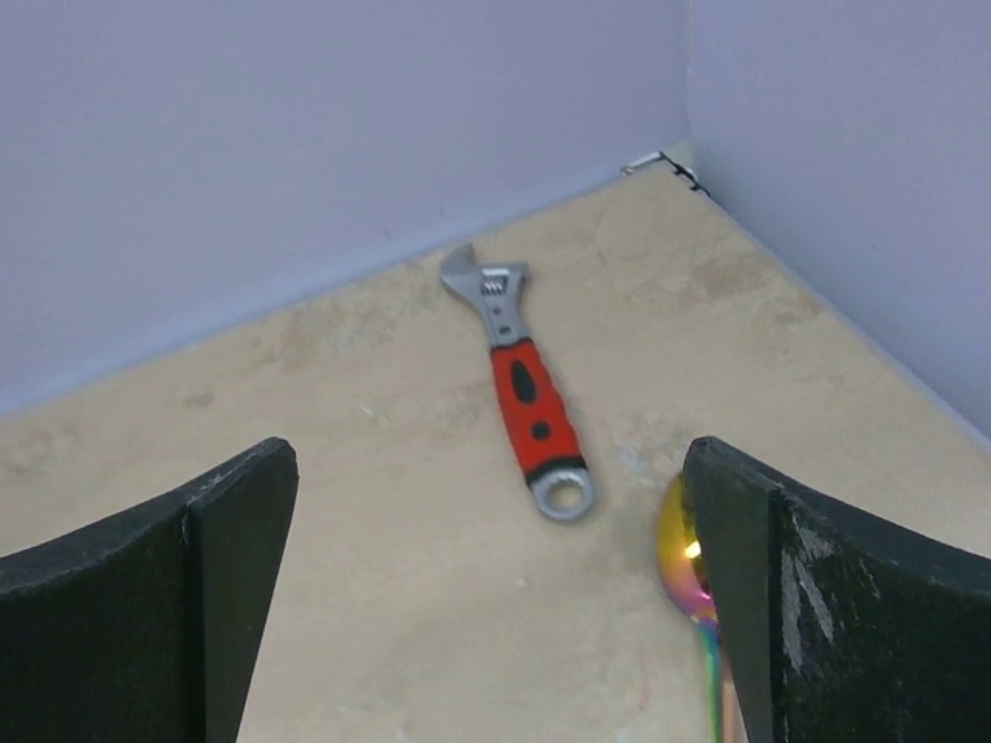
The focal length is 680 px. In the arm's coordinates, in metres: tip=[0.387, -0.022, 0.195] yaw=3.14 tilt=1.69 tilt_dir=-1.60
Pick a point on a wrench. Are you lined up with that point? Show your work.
Wrench: at (482, 285)
Spot straight below the gripper: (600, 735)
Gap right in the image ≈ -0.047 m
Gap up in the image ≈ 0.292 m
Image right, in the arm's axes = (cos(yaw), sin(yaw)) = (cos(3.14), sin(3.14)) = (-1.000, 0.002)
Image up, in the arm's axes = (-sin(yaw), cos(yaw)) = (-0.002, -1.000)
Move = gap right × image right + gap up × image up = -0.047 × (-1.000, 0.002) + 0.292 × (-0.002, -1.000) = (0.046, -0.292) m
Goal = tip + move = (0.387, -0.022) + (0.046, -0.292) = (0.433, -0.314) m
Distance to move = √(0.046² + (-0.292)²) = 0.296 m
Lined up (within 0.02 m)? 0.296 ≥ 0.02, so no
